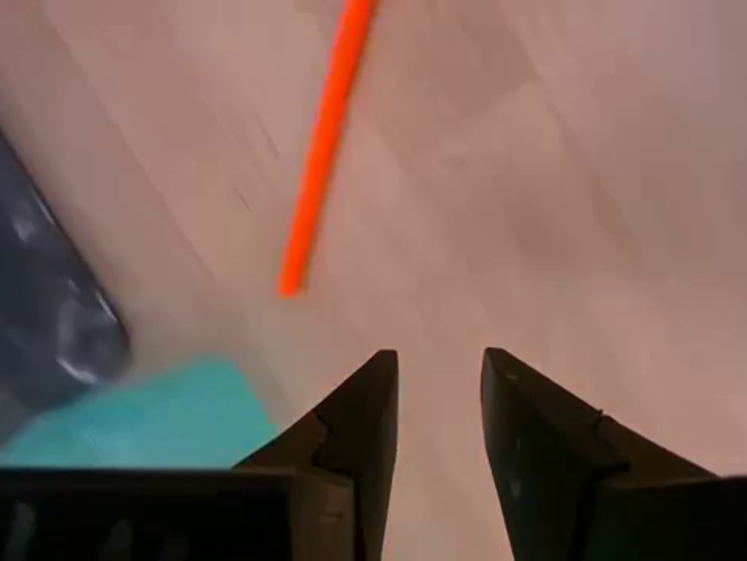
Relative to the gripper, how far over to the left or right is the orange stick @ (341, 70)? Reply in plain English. The left/right gap between the gripper fingers and the orange stick @ (341, 70) measures 1.1 inches to the left.
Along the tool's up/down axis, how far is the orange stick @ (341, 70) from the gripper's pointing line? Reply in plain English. In the gripper frame, the orange stick @ (341, 70)'s up/down displacement from the approach line is 2.5 inches up.
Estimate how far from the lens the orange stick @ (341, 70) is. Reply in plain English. The orange stick @ (341, 70) sits 5.9 inches from the camera.
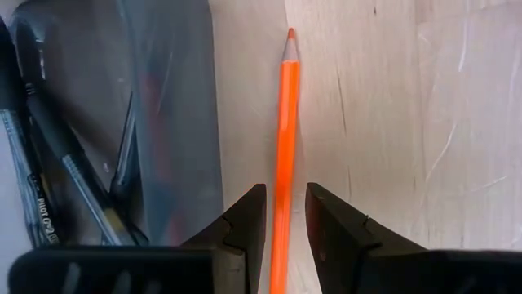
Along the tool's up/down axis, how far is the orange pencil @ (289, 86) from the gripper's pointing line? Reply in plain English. In the gripper frame, the orange pencil @ (289, 86)'s up/down displacement from the approach line is 1.7 inches up.
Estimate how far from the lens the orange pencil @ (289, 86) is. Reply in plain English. The orange pencil @ (289, 86) sits 4.1 inches from the camera.
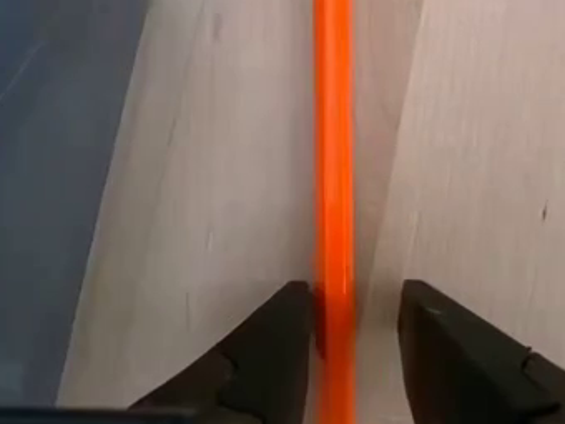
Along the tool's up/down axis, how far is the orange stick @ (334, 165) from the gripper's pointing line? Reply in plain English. In the gripper frame, the orange stick @ (334, 165)'s up/down displacement from the approach line is 1.2 inches up.
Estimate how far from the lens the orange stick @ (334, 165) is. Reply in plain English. The orange stick @ (334, 165) sits 3.9 inches from the camera.
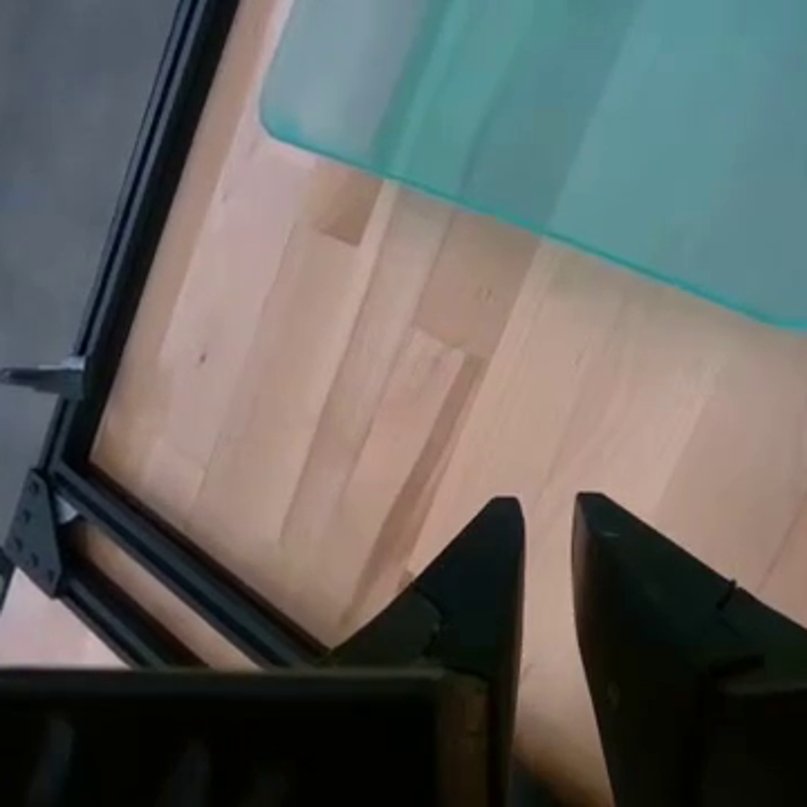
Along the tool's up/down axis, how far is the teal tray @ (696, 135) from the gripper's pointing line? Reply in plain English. In the gripper frame, the teal tray @ (696, 135)'s up/down displacement from the approach line is 2.4 inches up.
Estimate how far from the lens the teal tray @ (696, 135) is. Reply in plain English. The teal tray @ (696, 135) sits 11.5 inches from the camera.
